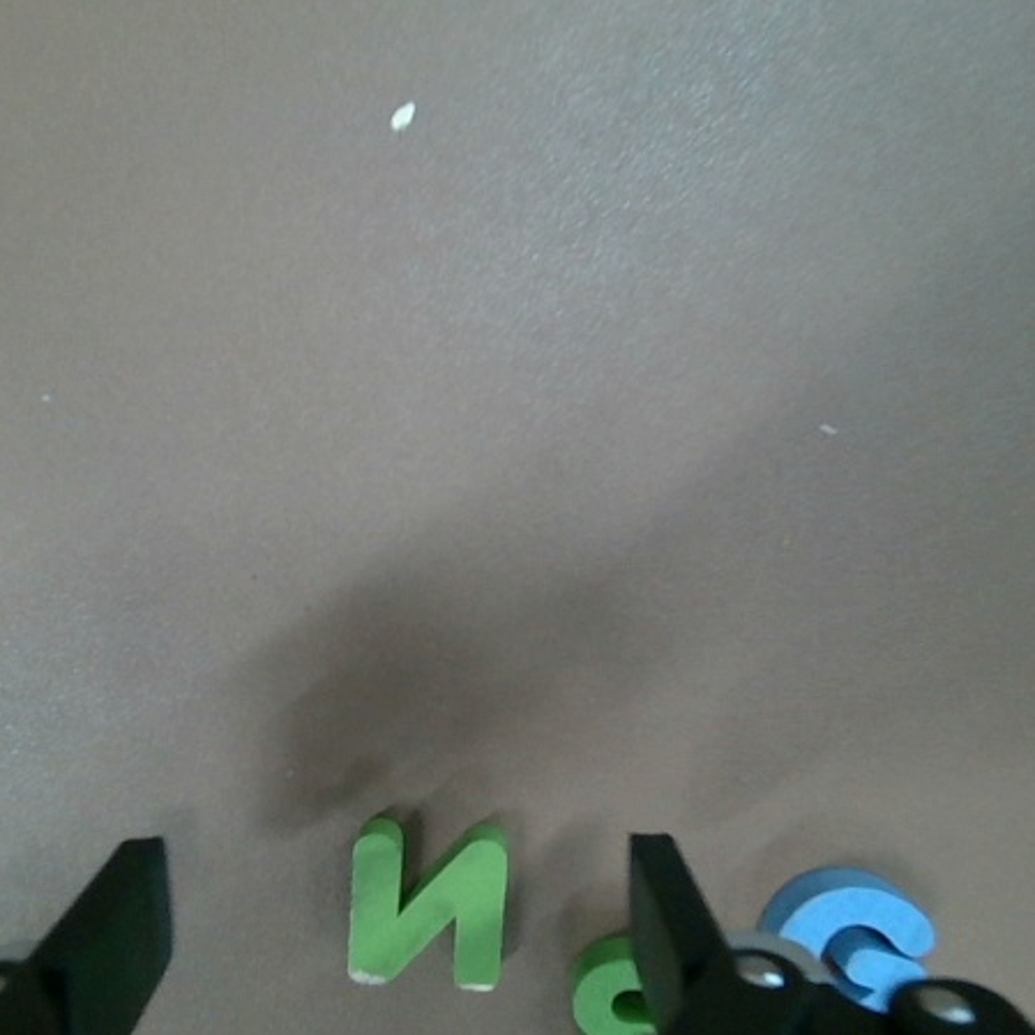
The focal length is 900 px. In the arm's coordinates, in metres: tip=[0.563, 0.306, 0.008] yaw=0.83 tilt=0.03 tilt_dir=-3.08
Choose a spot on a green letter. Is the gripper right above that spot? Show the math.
Green letter: at (464, 890)
Spot straight below the gripper: (401, 839)
Error right in the picture: about 0.012 m
Error up in the picture: about -0.011 m
Picture right, in the arm's axes = (cos(yaw), sin(yaw)) = (cos(0.83), sin(0.83)) = (0.675, 0.738)
Picture up, in the arm's axes = (-sin(yaw), cos(yaw)) = (-0.738, 0.675)
Move = error right * picture right + error up * picture up = 0.012 * (0.675, 0.738) + (-0.011) * (-0.738, 0.675) = (0.016, 0.001) m
Target = tip + move = (0.563, 0.306) + (0.016, 0.001) = (0.579, 0.307) m
Length of the move = sqrt(0.016^2 + 0.001^2) = 0.016 m
Lined up (within 0.02 m)? 0.016 < 0.02, so yes
